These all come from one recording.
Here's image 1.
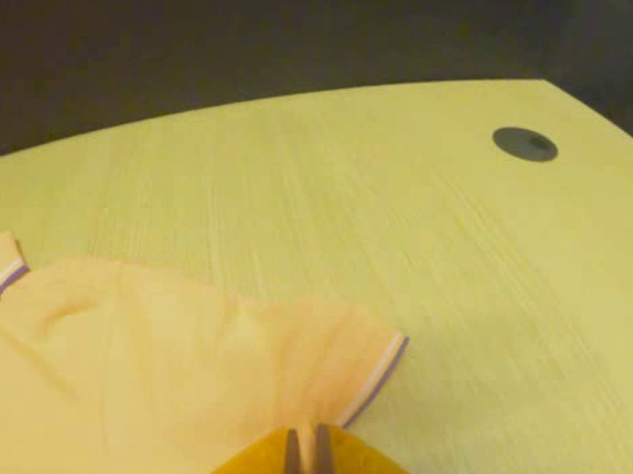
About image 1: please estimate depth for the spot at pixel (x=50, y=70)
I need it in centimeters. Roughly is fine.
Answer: About 29 centimetres from the camera.
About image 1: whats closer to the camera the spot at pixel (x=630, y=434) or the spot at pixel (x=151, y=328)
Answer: That's the spot at pixel (x=630, y=434).
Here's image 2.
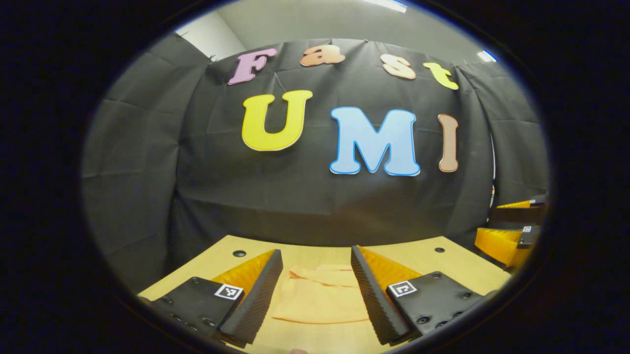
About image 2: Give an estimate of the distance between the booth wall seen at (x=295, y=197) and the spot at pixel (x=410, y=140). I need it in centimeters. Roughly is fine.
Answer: Around 59 centimetres, point to point.
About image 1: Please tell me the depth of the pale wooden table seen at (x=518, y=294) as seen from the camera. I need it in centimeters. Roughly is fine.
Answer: It's roughly 19 centimetres from the lens.
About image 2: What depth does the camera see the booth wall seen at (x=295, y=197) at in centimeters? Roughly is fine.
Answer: Depth: 66 centimetres.
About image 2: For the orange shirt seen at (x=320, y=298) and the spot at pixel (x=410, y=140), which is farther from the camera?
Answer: The spot at pixel (x=410, y=140) is further away.
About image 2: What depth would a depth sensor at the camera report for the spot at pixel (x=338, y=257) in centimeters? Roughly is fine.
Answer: 56 centimetres.
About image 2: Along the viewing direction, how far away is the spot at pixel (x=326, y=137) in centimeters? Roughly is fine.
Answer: Its depth is about 66 centimetres.
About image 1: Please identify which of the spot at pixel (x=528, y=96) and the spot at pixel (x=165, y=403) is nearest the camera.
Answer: Going with the spot at pixel (x=165, y=403).
